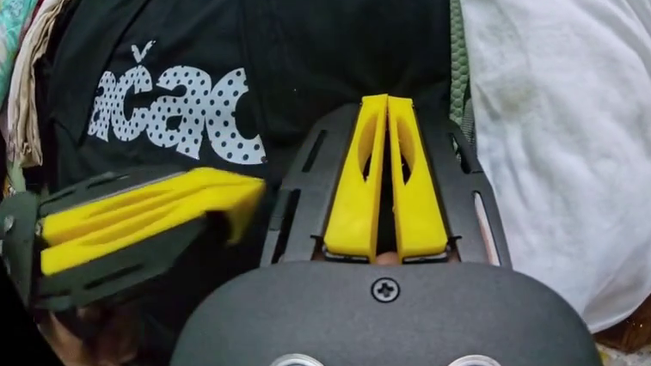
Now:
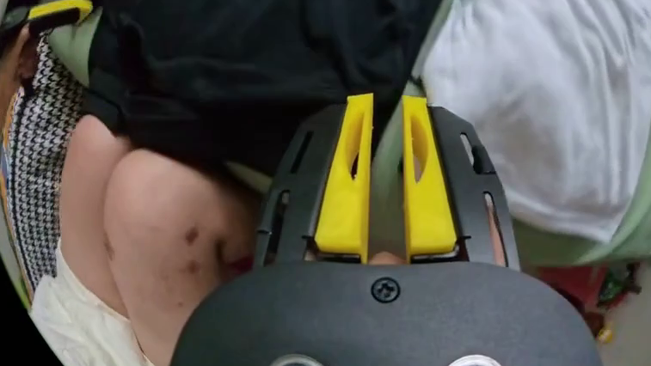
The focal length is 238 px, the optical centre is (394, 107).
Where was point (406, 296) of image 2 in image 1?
on the gripper
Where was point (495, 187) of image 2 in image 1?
on the gripper
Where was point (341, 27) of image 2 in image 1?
hidden
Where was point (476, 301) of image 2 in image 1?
on the gripper
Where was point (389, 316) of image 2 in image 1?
on the gripper
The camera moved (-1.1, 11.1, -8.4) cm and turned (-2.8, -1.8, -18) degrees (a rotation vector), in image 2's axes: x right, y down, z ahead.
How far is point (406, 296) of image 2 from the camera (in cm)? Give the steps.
Same point in image 1: it moves with the camera, so can't triangulate
Depth ≈ 4.3 cm
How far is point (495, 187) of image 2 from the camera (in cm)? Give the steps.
Same point in image 1: it moves with the camera, so can't triangulate
Depth ≈ 7.5 cm
